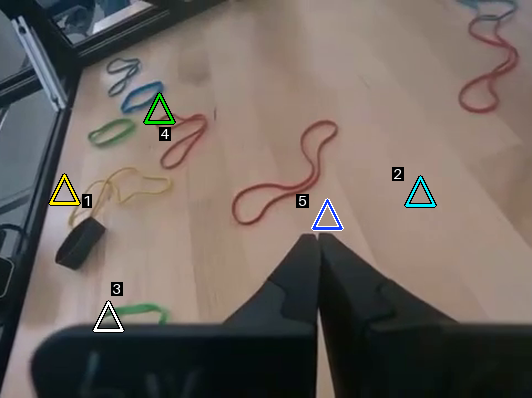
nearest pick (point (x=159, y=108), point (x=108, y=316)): point (x=108, y=316)
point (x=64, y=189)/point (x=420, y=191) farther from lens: point (x=64, y=189)
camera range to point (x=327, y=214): 293 mm
